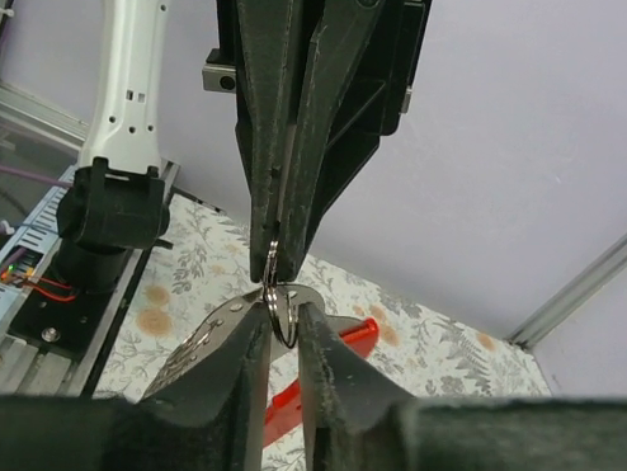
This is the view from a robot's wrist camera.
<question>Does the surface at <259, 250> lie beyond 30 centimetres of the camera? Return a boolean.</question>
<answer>False</answer>
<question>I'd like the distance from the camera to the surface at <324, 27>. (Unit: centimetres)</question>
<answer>13 centimetres.</answer>
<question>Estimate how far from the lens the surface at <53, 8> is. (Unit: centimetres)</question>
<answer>64 centimetres.</answer>
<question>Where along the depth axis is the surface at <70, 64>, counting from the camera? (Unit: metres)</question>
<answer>0.68 metres.</answer>
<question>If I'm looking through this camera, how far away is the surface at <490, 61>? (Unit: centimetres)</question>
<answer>70 centimetres.</answer>
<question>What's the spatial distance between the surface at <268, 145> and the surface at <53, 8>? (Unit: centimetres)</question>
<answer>66 centimetres.</answer>
